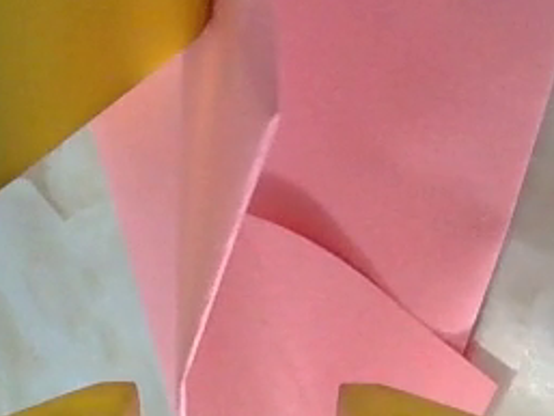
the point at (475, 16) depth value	10.4 centimeters.
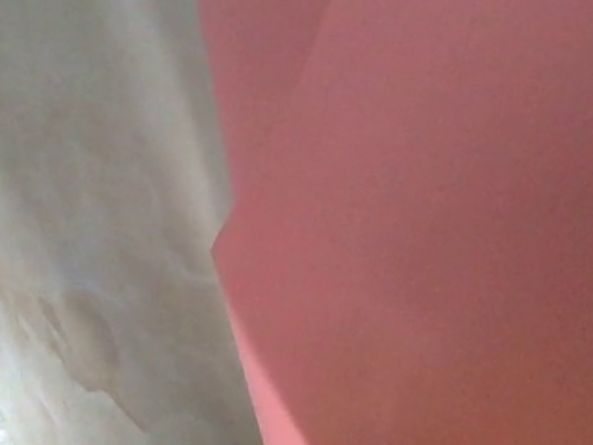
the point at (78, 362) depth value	16.8 centimeters.
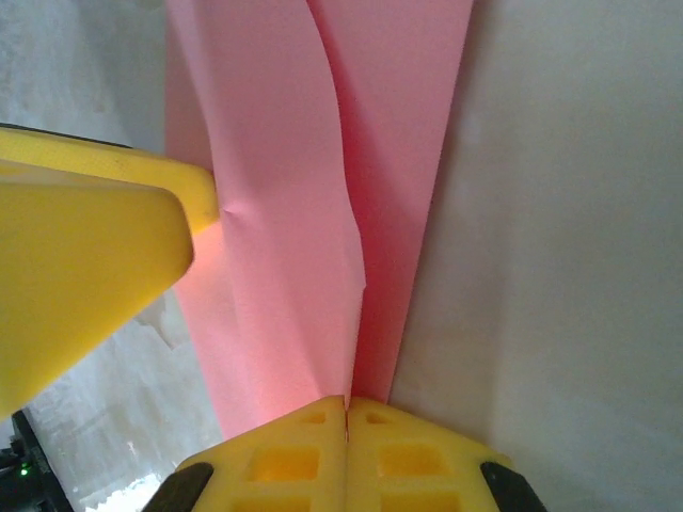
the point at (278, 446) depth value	7.0 centimeters.
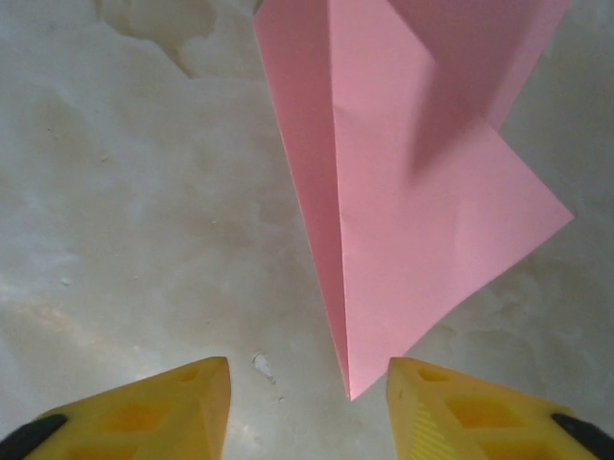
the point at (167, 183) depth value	13.0 centimeters.
